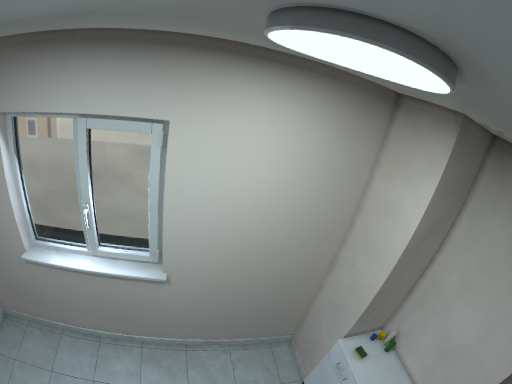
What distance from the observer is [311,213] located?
168.9 cm

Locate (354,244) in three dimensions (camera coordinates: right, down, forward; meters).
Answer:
(0.710, 0.378, 1.745)

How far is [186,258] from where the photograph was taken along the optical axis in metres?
1.668

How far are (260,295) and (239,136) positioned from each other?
1320 mm

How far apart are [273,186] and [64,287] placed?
1854 mm

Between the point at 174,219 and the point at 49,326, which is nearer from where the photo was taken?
the point at 174,219

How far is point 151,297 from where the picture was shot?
1796 mm

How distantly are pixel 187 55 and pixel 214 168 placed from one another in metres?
0.620

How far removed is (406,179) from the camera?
4.346ft

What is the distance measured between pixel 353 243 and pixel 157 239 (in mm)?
1374

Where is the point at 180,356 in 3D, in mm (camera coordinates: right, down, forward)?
(-718, 1565, 2043)

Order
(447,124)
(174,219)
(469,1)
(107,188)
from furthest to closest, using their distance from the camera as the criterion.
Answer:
1. (107,188)
2. (174,219)
3. (447,124)
4. (469,1)

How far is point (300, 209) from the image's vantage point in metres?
1.654

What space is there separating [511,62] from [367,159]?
1.432 m

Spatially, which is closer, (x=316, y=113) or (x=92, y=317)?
(x=316, y=113)

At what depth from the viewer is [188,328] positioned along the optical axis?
206.8cm

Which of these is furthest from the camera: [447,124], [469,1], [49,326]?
[49,326]

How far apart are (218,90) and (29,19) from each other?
0.933 m

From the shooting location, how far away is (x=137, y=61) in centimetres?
105.2

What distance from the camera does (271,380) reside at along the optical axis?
6.568ft

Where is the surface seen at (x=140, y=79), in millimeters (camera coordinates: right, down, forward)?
(-566, -552, 1098)

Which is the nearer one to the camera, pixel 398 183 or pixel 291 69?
pixel 291 69

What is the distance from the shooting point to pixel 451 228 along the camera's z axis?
1324 mm
